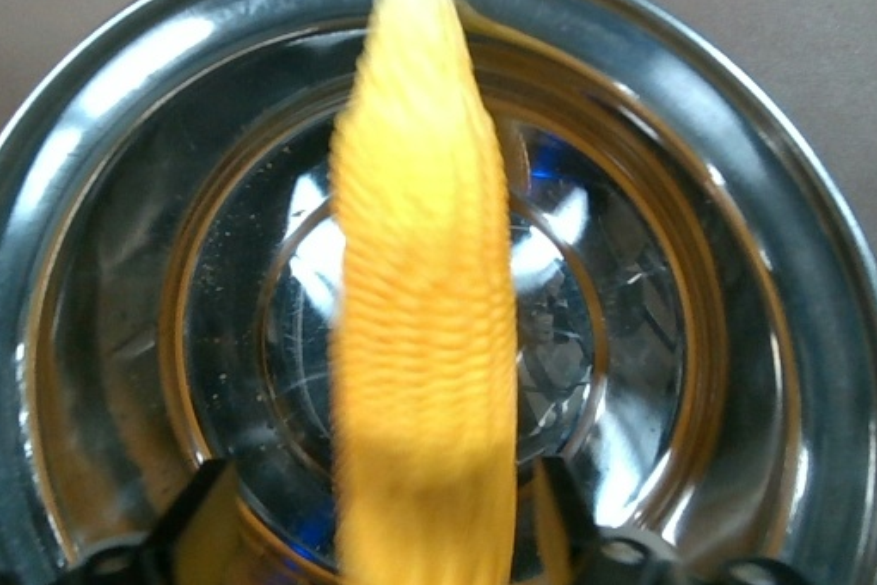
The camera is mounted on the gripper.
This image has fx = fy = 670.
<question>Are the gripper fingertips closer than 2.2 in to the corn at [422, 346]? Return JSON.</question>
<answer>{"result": true}</answer>
